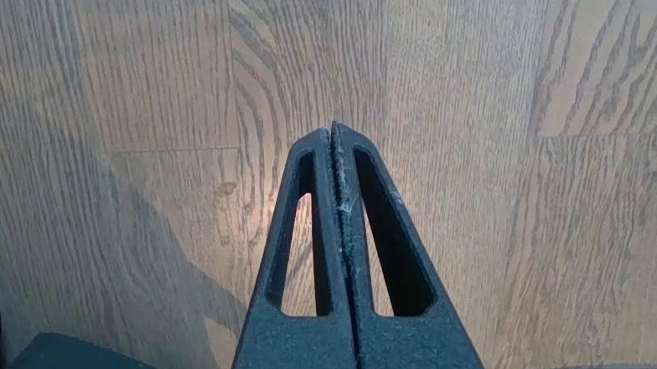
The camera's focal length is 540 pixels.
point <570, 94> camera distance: 46.3 cm
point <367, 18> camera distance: 42.5 cm
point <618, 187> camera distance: 50.5 cm
